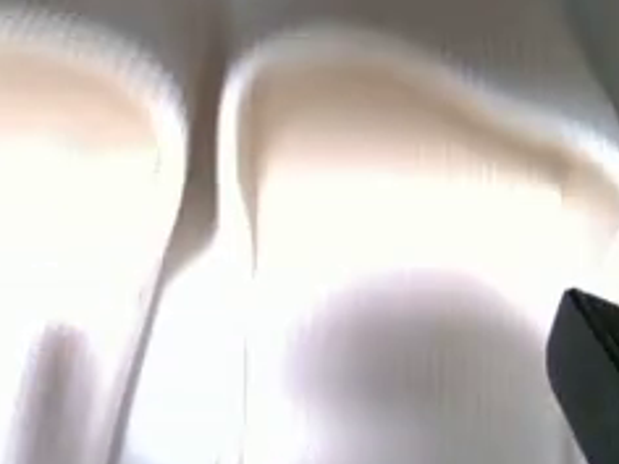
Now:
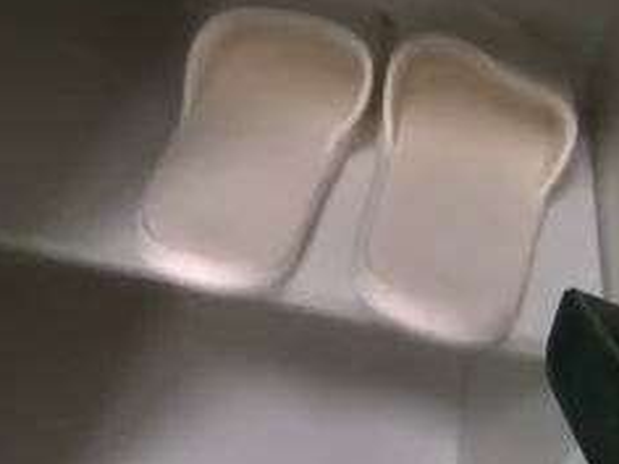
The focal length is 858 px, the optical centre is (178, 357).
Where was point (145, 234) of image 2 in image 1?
out of view
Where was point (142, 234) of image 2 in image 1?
out of view
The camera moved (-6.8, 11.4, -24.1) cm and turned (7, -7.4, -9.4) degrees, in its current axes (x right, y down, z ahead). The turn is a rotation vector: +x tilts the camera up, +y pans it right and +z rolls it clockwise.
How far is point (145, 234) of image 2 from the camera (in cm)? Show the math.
In image 1: out of view, so can't triangulate
Estimated depth ≈ 40.7 cm
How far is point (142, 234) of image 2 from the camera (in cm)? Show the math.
In image 1: out of view, so can't triangulate
Estimated depth ≈ 40.7 cm
